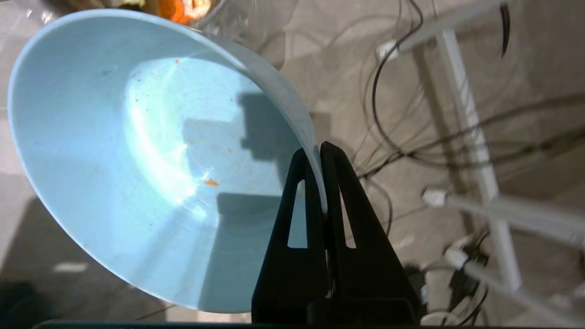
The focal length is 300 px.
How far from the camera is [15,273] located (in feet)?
1.698

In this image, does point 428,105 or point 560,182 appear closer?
point 428,105

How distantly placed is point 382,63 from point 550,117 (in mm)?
515

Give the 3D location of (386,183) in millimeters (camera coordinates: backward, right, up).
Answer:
(-663, 208, -43)

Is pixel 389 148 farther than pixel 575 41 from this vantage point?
No

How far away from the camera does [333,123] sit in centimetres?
62.2

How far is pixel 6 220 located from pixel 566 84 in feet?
4.166

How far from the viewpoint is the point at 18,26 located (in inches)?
19.67

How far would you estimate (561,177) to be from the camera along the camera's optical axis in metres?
0.797

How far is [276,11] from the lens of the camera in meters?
0.584

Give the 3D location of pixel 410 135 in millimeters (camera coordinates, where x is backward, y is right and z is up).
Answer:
(-663, 264, 64)

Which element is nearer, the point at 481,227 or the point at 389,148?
the point at 389,148

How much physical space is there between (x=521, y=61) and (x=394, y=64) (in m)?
0.357

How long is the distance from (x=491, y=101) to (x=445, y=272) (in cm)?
43.6

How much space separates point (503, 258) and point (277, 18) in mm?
644

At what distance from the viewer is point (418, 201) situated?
0.692 m

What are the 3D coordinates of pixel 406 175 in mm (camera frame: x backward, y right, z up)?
(-674, 259, -25)

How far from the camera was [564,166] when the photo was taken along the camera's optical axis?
0.795 m

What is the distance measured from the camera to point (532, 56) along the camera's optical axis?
73.1 cm

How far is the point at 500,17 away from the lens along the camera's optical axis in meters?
0.696

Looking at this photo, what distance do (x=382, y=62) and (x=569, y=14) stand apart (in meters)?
0.562
